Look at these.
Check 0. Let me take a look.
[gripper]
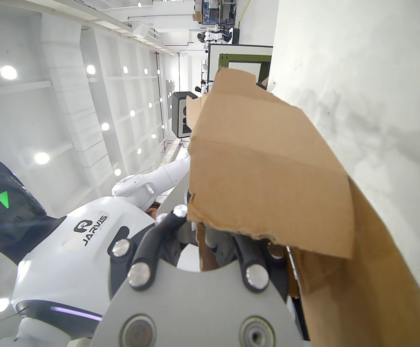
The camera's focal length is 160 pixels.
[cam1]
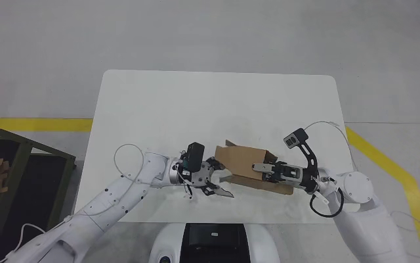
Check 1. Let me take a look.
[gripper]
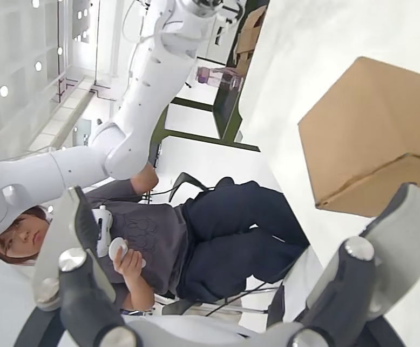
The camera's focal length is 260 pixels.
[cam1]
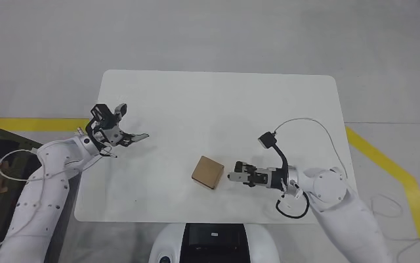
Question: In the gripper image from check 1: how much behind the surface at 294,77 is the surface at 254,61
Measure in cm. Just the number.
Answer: 18

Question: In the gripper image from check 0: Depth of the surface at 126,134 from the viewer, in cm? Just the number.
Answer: 587

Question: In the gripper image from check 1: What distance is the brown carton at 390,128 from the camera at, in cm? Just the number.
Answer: 14

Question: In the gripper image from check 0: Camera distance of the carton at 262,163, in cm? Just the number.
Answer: 8

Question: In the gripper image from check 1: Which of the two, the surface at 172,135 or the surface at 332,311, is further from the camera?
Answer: surface at 172,135

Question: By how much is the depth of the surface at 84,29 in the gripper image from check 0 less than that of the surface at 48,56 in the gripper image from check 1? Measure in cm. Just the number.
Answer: 249

